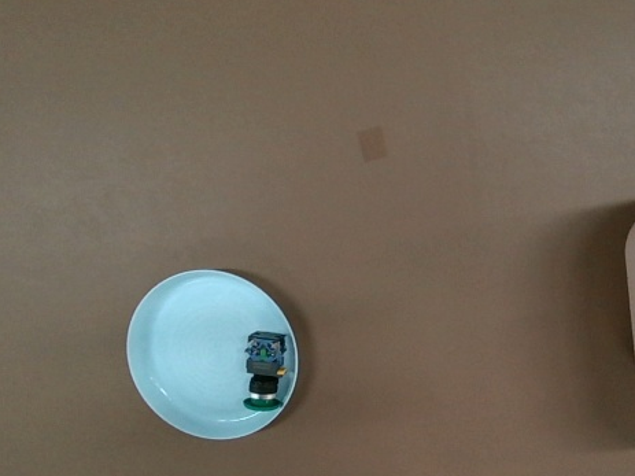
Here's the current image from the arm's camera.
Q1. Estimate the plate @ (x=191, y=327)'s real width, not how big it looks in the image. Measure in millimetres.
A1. 181 mm.

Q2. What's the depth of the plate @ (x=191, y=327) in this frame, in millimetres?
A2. 566 mm.

